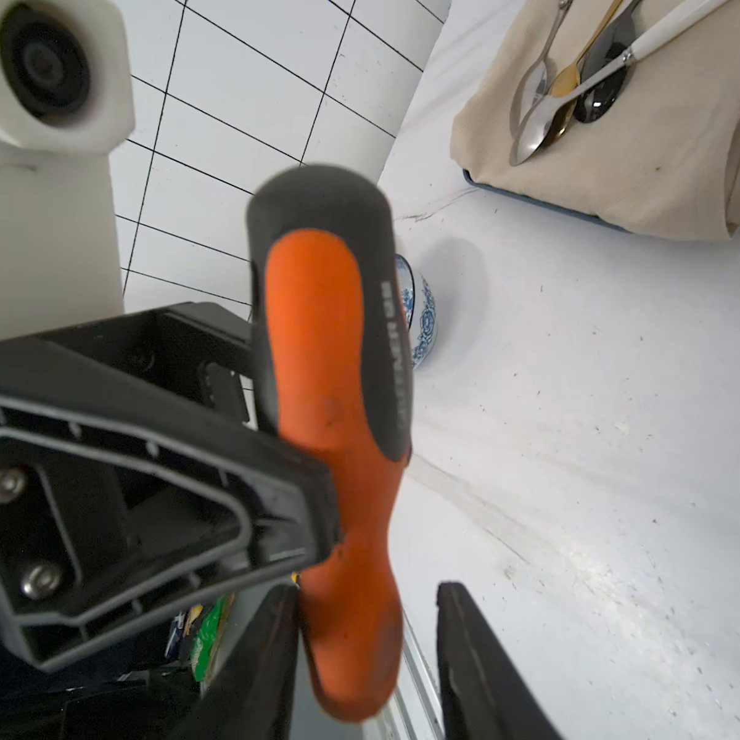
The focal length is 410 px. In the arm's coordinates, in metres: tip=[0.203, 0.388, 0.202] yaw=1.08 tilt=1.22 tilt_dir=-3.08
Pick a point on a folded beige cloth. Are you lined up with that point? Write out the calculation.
Folded beige cloth: pixel (676, 127)
Spot straight below the gripper: (370, 606)
Error right in the image ≈ 0.061 m
Error up in the image ≈ 0.210 m
Image right, in the arm's axes = (cos(yaw), sin(yaw)) = (cos(1.08), sin(1.08)) = (0.471, 0.882)
Image up, in the arm's axes = (-sin(yaw), cos(yaw)) = (-0.882, 0.471)
Move = error right * image right + error up * image up = 0.061 * (0.471, 0.882) + 0.210 * (-0.882, 0.471) = (-0.156, 0.153) m
New position = tip + move = (0.203, 0.388) + (-0.156, 0.153) = (0.047, 0.541) m
Length of the move = sqrt((-0.156)^2 + 0.153^2) = 0.219 m
Lined up (within 0.02 m)? 0.219 >= 0.02, so no
